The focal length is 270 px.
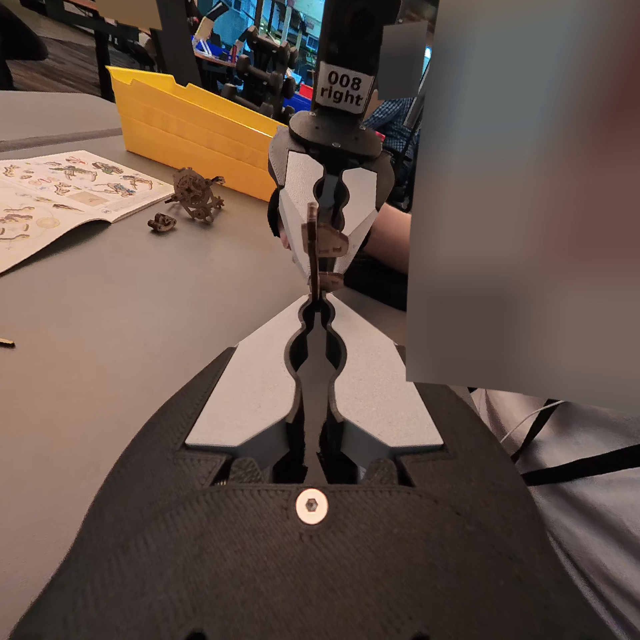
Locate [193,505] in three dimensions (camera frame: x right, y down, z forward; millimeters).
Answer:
(-24, 35, 50)

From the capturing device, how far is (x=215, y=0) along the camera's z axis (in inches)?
193.69

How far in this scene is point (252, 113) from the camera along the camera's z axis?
0.560m

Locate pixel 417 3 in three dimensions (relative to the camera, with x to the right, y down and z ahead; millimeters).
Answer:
(1513, -4912, 4167)

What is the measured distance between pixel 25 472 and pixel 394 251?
375 millimetres

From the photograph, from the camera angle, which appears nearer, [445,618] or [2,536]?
[445,618]

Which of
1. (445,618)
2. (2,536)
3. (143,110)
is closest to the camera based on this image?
(445,618)

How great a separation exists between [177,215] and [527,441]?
1.510ft

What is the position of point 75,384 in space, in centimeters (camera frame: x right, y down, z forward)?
(-14.7, 3.9, 16.1)

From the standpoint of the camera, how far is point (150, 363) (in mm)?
188

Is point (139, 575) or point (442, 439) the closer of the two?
point (139, 575)

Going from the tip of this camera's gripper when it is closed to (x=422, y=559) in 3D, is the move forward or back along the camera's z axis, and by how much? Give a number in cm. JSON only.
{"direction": "back", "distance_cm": 10.9}

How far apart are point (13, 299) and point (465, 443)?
28.0 centimetres

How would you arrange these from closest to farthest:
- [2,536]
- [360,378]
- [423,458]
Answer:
1. [423,458]
2. [360,378]
3. [2,536]

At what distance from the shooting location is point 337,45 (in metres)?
0.173

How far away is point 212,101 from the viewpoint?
1.788 feet

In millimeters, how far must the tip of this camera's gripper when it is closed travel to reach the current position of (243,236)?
260

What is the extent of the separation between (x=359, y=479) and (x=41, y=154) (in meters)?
0.525

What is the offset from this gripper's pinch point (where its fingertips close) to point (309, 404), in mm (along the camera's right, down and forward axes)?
(-8, 80, 57)

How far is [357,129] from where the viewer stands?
213 mm

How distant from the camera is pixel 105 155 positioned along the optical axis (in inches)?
15.87

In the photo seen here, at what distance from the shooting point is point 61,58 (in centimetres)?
354.4

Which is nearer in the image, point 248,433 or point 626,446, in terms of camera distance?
point 248,433

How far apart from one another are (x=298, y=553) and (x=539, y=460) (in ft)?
0.940

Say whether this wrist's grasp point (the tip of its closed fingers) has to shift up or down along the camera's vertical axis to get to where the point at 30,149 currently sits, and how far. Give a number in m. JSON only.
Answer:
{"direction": "up", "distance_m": 0.204}

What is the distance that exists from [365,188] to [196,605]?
0.201m

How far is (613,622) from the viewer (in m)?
0.181
